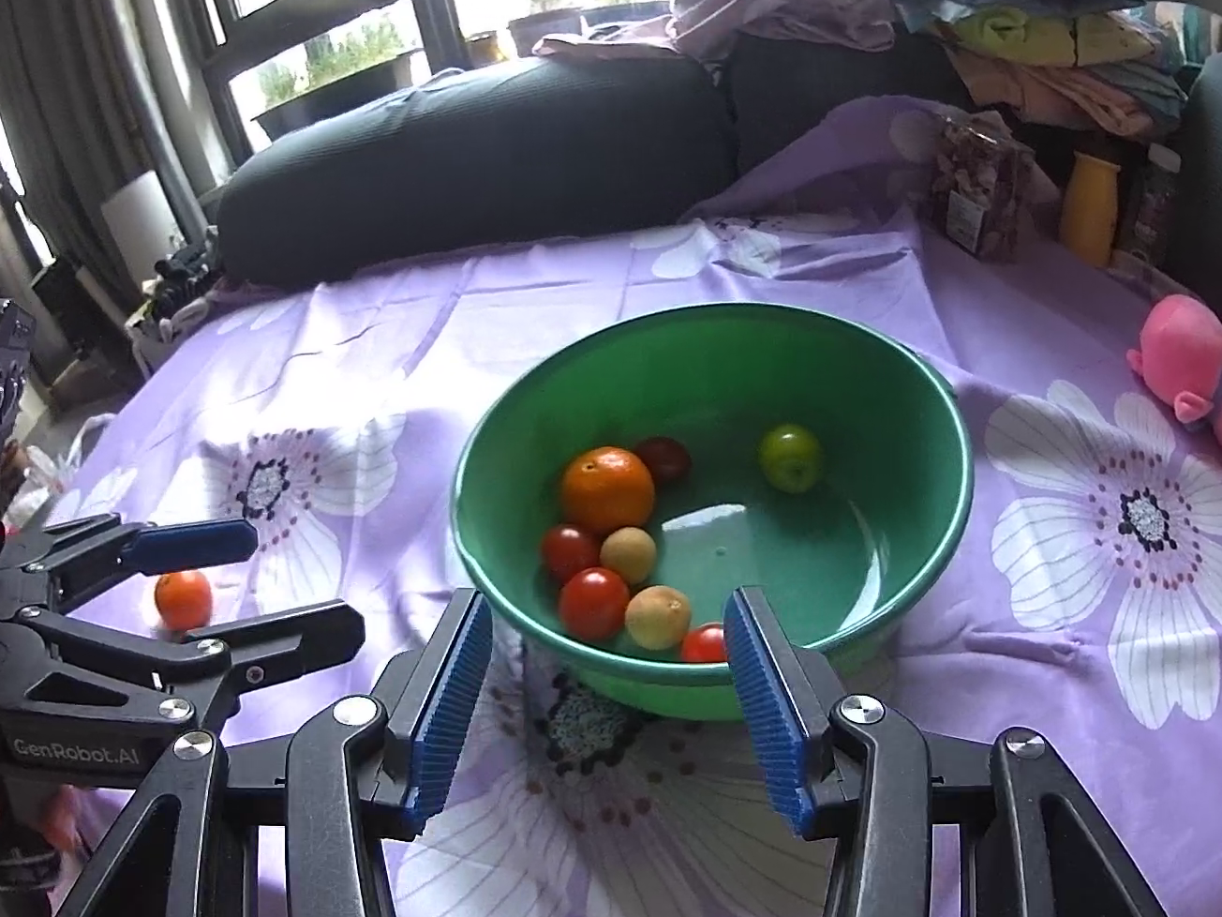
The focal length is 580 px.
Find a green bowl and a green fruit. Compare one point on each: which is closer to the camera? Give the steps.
Green bowl: at (859, 549), depth ≈ 24.5 cm
Green fruit: at (789, 458), depth ≈ 27.0 cm
Compare the depths: 24.5 < 27.0
Closer to the camera: green bowl
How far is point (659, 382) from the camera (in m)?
0.307
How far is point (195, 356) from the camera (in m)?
0.591
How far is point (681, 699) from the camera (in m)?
0.163
